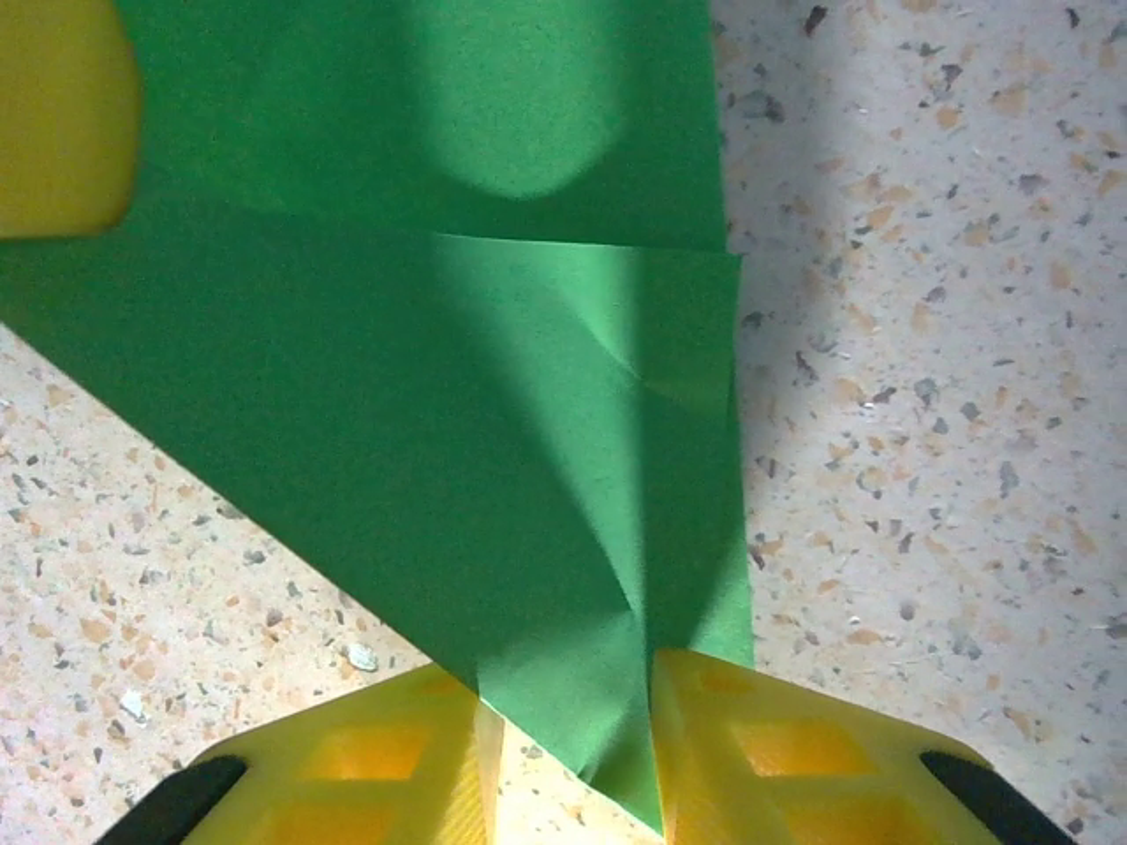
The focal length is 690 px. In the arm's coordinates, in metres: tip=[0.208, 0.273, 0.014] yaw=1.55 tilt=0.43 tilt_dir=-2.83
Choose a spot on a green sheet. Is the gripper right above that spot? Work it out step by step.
Green sheet: pixel (342, 307)
Where the gripper would land: (576, 683)
Gap right in the image ≈ -0.032 m
Gap up in the image ≈ 0.051 m
Image right, in the arm's axes = (cos(yaw), sin(yaw)) = (cos(1.55), sin(1.55)) = (0.021, 1.000)
Image up, in the arm's axes = (-sin(yaw), cos(yaw)) = (-1.000, 0.021)
Move = gap right × image right + gap up × image up = -0.032 × (0.021, 1.000) + 0.051 × (-1.000, 0.021) = (-0.052, -0.031) m
Target = tip + move = (0.208, 0.273) + (-0.052, -0.031) = (0.156, 0.242) m
Length of the move = √((-0.052)² + (-0.031)²) = 0.061 m
Lined up (within 0.02 m)? 0.061 ≥ 0.02, so no
